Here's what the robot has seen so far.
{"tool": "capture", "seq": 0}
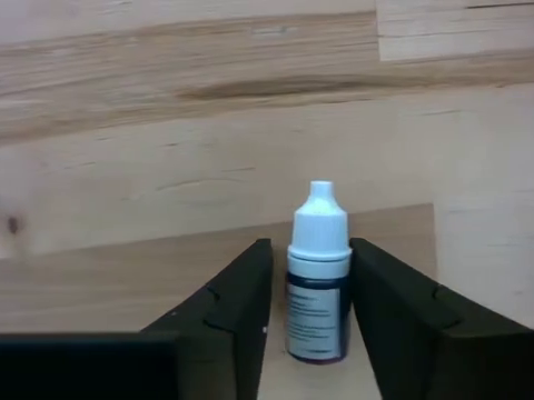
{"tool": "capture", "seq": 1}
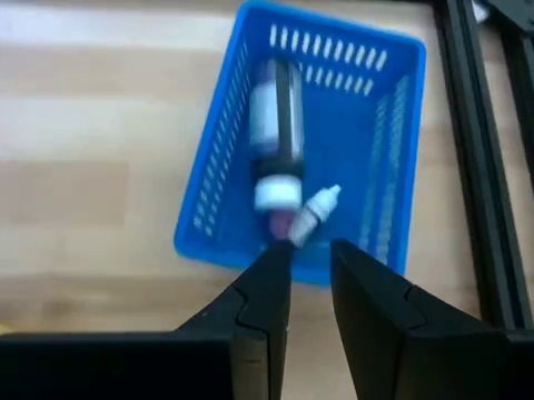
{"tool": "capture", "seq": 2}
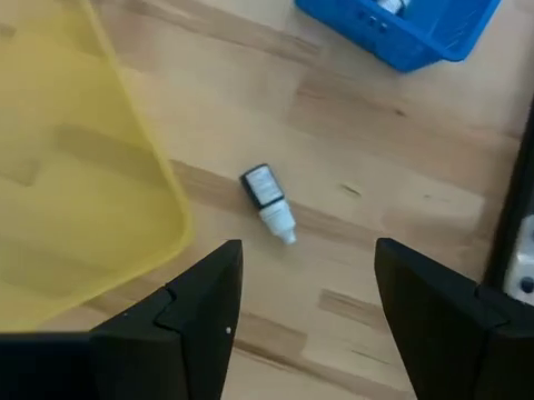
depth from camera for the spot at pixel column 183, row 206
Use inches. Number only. 9.0
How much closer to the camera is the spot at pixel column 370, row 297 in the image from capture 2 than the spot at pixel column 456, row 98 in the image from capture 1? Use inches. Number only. 1.6
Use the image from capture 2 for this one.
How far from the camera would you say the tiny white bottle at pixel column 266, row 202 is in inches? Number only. 8.2
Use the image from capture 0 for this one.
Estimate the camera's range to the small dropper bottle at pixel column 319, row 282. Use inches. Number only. 3.9
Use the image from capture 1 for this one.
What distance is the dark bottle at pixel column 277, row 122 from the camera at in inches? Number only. 8.7
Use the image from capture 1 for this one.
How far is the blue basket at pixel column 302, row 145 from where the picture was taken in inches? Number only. 8.7
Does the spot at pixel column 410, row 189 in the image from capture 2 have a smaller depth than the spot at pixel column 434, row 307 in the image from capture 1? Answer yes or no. no
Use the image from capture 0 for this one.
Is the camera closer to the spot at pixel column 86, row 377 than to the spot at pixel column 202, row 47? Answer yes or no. yes
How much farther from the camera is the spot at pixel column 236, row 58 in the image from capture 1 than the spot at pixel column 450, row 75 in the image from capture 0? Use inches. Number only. 3.8
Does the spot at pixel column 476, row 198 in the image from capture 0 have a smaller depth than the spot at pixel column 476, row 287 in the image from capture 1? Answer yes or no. yes
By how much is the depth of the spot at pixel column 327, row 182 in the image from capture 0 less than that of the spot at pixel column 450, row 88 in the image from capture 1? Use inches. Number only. 6.4
